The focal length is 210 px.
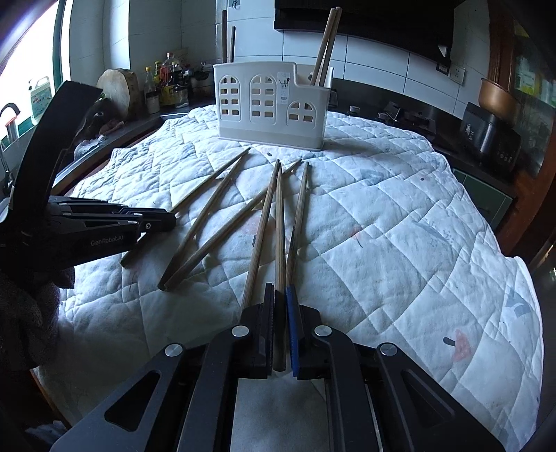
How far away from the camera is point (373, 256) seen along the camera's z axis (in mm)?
170

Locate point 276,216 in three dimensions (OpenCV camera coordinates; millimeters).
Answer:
(-1, -18, 195)

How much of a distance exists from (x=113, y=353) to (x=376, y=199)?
11.54 inches

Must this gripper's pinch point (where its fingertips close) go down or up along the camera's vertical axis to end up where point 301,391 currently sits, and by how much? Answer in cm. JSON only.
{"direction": "down", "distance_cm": 5.1}

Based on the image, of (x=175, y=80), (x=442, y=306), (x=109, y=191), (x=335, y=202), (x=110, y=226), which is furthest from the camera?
(x=175, y=80)

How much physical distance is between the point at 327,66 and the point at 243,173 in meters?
0.19

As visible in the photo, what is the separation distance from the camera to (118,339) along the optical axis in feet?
0.35

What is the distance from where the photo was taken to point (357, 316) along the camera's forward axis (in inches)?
5.23

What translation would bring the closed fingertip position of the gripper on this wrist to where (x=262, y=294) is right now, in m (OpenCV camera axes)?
(-0.011, 0.003, 0.014)

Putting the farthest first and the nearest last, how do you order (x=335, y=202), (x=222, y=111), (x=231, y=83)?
1. (x=222, y=111)
2. (x=231, y=83)
3. (x=335, y=202)

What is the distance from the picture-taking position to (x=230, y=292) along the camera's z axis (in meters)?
0.14

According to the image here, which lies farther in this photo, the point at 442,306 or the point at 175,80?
the point at 175,80

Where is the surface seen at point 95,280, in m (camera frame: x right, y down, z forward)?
(-0.165, 0.039, 0.139)

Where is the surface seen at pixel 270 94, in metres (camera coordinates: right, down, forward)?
(-0.010, -0.213, 0.269)

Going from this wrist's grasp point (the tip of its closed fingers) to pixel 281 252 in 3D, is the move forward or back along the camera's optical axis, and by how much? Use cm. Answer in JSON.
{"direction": "forward", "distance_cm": 2.8}

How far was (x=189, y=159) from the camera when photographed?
29.2 centimetres

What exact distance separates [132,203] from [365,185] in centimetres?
29.1

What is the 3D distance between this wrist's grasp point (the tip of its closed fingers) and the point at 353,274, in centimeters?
6.5

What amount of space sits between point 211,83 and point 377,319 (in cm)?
115.4

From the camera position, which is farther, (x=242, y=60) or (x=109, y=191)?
(x=242, y=60)

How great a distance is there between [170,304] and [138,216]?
0.07 meters

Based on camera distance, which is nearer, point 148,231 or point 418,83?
point 148,231

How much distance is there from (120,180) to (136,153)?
10.3 centimetres

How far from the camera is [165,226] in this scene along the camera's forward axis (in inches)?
7.05

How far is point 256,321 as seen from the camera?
3.24 inches

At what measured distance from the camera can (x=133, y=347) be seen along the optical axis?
106mm

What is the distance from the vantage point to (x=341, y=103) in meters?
0.78
